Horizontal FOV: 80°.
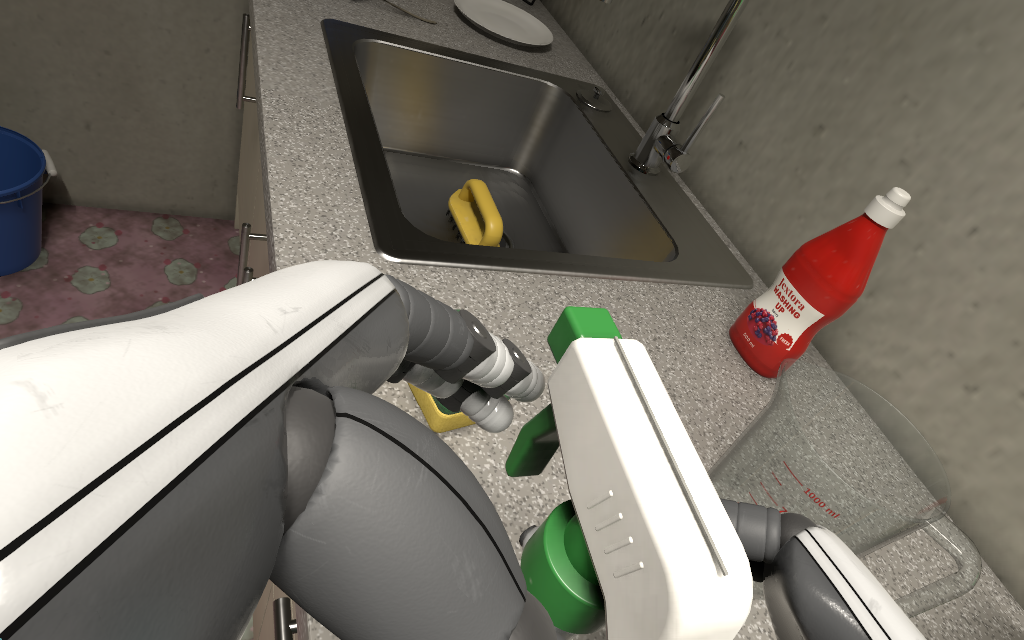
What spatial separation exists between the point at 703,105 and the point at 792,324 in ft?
1.496

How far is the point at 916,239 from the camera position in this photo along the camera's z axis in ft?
2.152

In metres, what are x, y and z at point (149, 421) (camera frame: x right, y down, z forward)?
(-0.037, 0.010, 0.063)

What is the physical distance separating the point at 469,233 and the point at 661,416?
0.759 meters

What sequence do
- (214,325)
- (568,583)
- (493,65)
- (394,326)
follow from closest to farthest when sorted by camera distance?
1. (214,325)
2. (394,326)
3. (568,583)
4. (493,65)

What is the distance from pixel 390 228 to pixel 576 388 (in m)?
0.480

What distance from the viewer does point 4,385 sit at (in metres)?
0.058

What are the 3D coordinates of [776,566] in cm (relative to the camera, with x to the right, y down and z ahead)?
(8.3, 7.8, 19.3)

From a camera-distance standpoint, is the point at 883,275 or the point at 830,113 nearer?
the point at 883,275

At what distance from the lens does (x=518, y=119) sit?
1086mm

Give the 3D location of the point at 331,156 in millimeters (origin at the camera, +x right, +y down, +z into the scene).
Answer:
(-196, -178, 667)

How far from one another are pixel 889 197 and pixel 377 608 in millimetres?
611

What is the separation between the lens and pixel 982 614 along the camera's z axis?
0.538 metres

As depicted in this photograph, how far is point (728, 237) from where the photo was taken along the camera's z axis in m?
0.888

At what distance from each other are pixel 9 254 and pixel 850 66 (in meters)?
1.717

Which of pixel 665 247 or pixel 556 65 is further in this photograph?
pixel 556 65

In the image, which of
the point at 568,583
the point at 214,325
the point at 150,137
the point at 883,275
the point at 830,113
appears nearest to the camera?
the point at 214,325

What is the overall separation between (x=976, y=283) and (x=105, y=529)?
0.741m

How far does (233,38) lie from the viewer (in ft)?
4.896

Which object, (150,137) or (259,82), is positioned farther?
(150,137)

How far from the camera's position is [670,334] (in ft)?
2.179

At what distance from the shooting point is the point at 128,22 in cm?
140.2

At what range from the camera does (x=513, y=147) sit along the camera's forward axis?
3.681 ft
